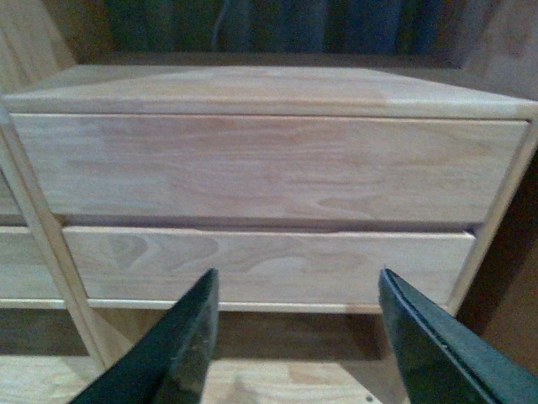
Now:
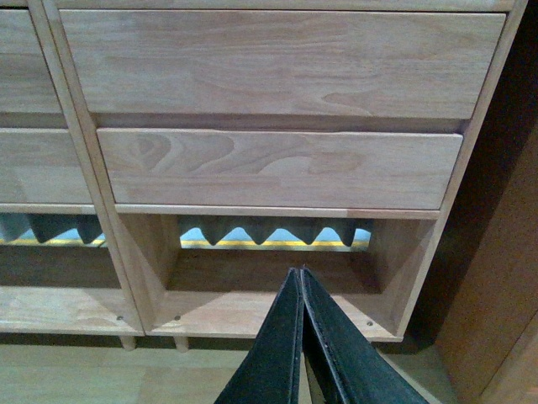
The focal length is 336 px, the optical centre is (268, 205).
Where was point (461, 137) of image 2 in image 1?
[473, 238]
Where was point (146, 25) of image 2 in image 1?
[113, 130]
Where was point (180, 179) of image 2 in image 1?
[159, 277]
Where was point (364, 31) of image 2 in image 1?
[366, 138]
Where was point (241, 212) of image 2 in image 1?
[228, 308]
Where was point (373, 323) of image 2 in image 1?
[372, 398]
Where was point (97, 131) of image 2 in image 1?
[62, 232]
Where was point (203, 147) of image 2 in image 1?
[183, 248]
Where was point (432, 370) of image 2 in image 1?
out of view
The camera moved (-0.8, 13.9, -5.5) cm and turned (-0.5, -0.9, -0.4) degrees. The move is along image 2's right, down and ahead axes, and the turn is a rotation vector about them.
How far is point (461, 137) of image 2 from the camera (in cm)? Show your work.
Match in image 1: (473, 238)
Lens distortion: small
Corrected for the turn = (473, 238) rotated by (0.5, 0.9, 0.4) degrees = (480, 237)
Disparity in y = 237 − 137 = 100 px
Pixels from centre = 237 − 205 = 32 px
Depth = (focal length × move down − pixels from centre × move ahead) / disparity = (336 × 13.9 − 32 × (-5.5)) / 100 = (4670.4 − (-176)) / 100 = 4846.4 / 100 = 48.5 cm
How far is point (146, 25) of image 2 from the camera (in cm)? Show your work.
Match in image 1: (113, 130)
Lens distortion: small
Corrected for the turn = (113, 130) rotated by (0.5, 0.9, 0.4) degrees = (120, 126)
Disparity in y = 126 − 25 = 101 px
Pixels from centre = 126 − 205 = -79 px
Depth = (focal length × move down − pixels from centre × move ahead) / disparity = (336 × 13.9 − (-79) × (-5.5)) / 101 = (4670.4 − 434.5) / 101 = 4235.9 / 101 = 41.9 cm
